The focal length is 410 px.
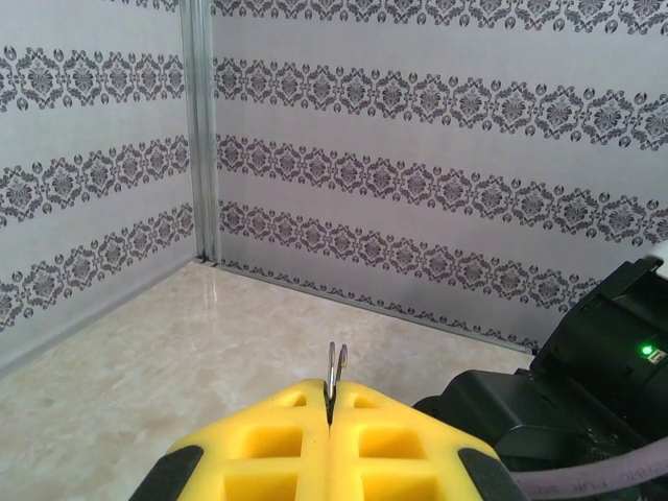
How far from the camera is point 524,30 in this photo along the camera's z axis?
544 mm

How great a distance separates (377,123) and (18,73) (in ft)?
1.591

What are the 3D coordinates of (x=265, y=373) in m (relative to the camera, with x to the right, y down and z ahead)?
(-0.082, 0.158, 0.546)

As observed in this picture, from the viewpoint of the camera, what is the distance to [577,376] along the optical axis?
0.220m

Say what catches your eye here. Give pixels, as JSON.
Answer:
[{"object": "keyring", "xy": [332, 370]}]

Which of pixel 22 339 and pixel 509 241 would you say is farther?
pixel 509 241

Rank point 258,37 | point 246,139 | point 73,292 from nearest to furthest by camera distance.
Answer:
point 73,292, point 258,37, point 246,139

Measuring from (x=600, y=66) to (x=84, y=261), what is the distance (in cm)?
77.8

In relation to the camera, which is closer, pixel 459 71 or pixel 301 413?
pixel 301 413

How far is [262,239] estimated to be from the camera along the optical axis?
0.842 metres

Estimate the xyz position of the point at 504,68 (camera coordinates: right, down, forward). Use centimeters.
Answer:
(24.8, -26.0, 56.9)

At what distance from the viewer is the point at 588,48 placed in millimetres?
526

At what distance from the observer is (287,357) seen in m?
0.575

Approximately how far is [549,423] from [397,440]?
13.6 cm

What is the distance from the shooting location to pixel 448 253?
27.62 inches

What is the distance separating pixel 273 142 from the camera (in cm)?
74.8

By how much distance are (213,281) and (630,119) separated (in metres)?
0.685

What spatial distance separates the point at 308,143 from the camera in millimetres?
724
